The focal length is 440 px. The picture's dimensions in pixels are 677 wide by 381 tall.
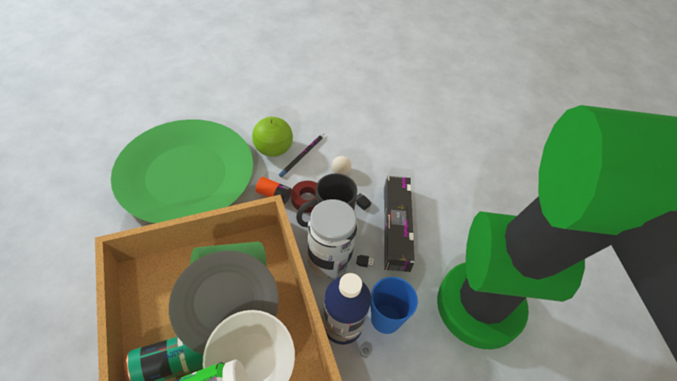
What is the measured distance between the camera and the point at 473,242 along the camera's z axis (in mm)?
634

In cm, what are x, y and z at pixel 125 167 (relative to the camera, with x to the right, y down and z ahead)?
(-41.2, -4.5, 86.2)

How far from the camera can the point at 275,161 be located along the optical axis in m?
0.92

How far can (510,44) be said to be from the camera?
1.23m

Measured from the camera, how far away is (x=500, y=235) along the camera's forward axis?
0.56 meters

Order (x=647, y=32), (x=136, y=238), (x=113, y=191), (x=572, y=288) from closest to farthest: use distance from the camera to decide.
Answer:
(x=572, y=288), (x=136, y=238), (x=113, y=191), (x=647, y=32)

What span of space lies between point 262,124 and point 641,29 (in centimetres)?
119.5

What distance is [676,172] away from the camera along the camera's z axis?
1.108 ft

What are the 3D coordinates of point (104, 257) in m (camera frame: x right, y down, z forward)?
(-0.362, 0.104, 0.690)

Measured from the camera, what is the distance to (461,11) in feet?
4.32

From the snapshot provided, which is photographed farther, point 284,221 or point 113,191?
point 113,191

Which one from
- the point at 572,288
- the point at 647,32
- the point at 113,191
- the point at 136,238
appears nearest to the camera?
the point at 572,288

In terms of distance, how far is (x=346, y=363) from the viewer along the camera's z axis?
2.240 feet

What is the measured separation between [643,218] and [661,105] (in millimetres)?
976

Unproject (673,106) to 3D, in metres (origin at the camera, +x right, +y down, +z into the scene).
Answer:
(0.840, -0.212, 1.114)

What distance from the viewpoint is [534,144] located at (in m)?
1.00

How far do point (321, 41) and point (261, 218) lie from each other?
0.59 metres

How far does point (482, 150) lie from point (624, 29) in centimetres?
73.8

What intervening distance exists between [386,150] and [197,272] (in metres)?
0.49

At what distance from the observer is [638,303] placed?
77.8 centimetres

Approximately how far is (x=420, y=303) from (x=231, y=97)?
2.045 ft
